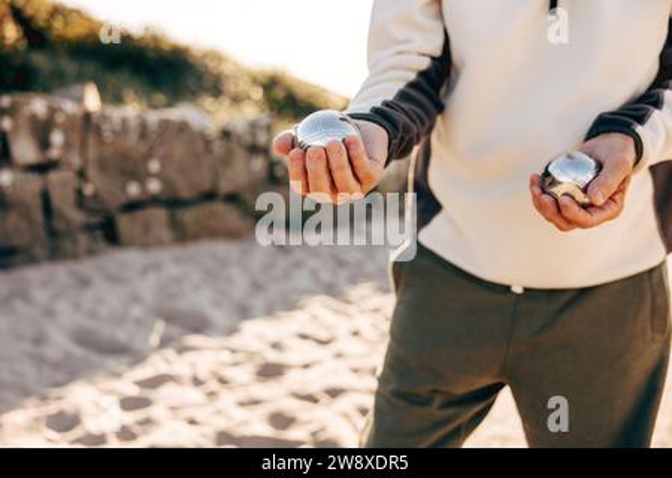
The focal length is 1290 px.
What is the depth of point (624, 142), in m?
1.660
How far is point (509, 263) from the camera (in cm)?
177.6
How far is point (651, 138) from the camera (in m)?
1.692
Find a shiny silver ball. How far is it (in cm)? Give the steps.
Location: (324, 129)
Endpoints: (296, 135), (353, 123)
Apparent size = sqrt((353 - 296)**2 + (135 - 123)**2) = 58 px
Physical size ~ 7.1 cm
Distance from the camera = focal length * physical size / apparent size = 1290 * 7.1 / 58 = 157.9 cm
